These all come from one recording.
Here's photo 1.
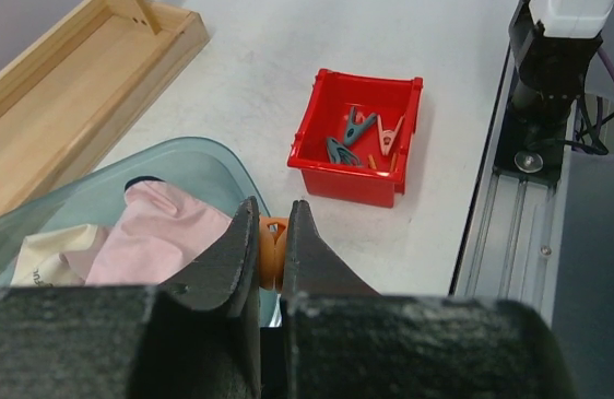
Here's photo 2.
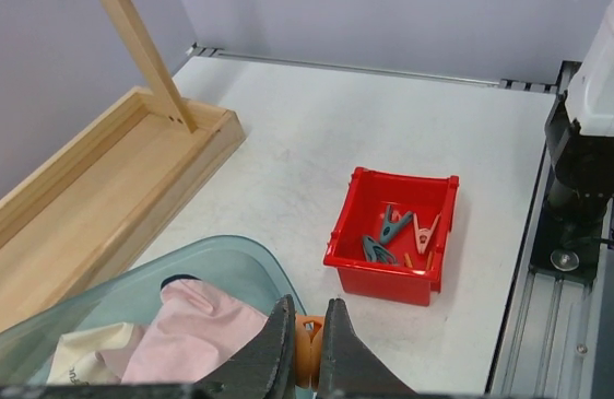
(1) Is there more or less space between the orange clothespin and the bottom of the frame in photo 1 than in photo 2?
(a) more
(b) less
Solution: a
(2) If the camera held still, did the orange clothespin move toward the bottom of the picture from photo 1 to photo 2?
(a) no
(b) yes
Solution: b
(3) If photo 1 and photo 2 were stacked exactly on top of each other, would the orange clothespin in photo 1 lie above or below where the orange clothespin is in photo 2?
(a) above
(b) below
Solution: a
